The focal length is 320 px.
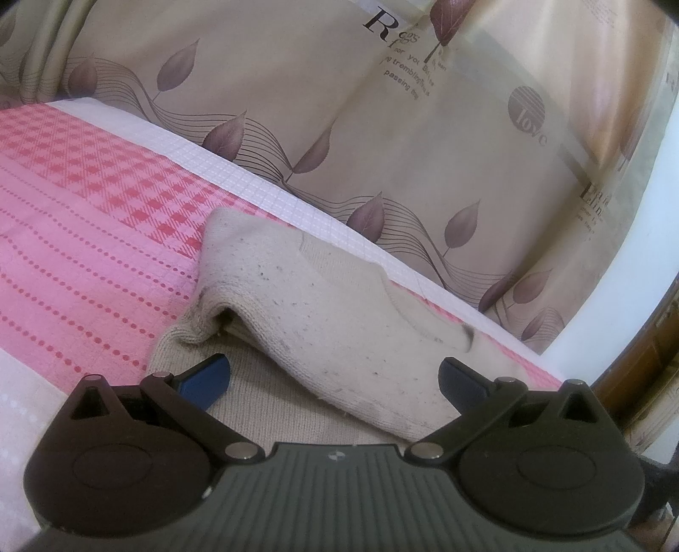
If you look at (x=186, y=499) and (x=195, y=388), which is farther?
(x=195, y=388)

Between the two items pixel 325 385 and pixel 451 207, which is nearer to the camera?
pixel 325 385

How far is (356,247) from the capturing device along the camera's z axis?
0.421 meters

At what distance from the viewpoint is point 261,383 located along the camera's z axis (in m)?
0.150

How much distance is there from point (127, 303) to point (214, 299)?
2.22 inches

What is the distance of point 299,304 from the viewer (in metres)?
0.180

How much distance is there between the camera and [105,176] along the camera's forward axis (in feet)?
0.686

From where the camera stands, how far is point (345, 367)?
170mm

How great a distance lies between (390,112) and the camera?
1.203ft

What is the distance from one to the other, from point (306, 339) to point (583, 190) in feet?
1.872

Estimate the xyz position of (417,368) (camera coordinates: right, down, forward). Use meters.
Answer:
(0.061, 0.062, 0.227)

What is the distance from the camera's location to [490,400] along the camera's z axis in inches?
3.16

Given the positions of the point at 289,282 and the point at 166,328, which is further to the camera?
the point at 289,282

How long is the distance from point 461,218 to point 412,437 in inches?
15.33

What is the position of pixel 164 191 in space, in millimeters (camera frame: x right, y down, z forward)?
(-158, -87, 250)

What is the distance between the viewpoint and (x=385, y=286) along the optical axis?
0.334m

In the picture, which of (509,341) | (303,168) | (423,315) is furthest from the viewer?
(509,341)

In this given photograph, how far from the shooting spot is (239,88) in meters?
0.363

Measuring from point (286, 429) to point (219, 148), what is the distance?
40.5 cm

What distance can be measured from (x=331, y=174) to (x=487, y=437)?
40.5 centimetres

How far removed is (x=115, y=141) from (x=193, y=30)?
207mm

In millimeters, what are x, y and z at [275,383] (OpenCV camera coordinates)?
(-31, 50, 155)

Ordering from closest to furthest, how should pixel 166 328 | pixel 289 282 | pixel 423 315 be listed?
pixel 166 328, pixel 289 282, pixel 423 315
